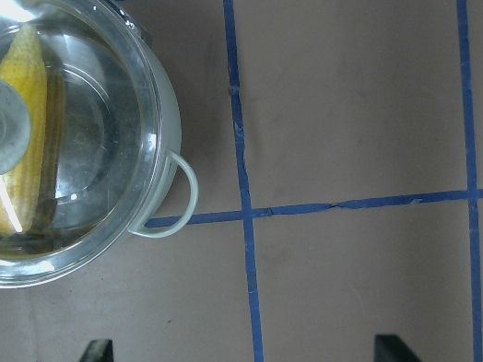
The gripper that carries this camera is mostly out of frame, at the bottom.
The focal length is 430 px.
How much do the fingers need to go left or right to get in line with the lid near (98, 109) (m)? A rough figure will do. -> 0.11 left
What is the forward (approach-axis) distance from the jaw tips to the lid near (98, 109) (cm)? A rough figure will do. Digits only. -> 22
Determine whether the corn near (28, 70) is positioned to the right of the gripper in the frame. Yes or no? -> No
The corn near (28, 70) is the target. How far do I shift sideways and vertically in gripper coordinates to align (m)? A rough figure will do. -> 0.16 left, then 0.14 up
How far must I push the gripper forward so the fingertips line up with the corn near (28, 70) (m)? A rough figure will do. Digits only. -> 0.21
